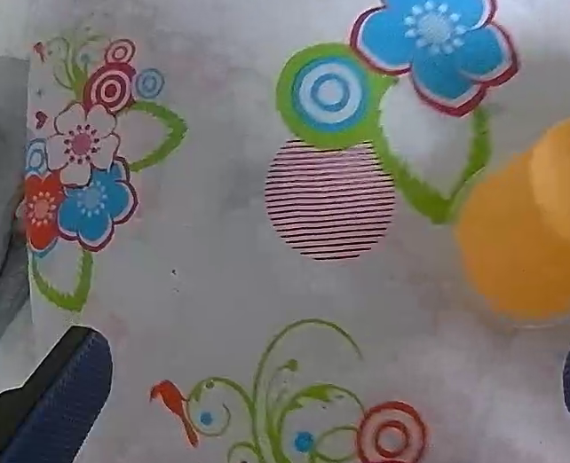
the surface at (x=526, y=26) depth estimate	25.8 cm
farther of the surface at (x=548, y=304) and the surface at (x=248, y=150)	the surface at (x=248, y=150)
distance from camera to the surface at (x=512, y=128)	24.5 cm
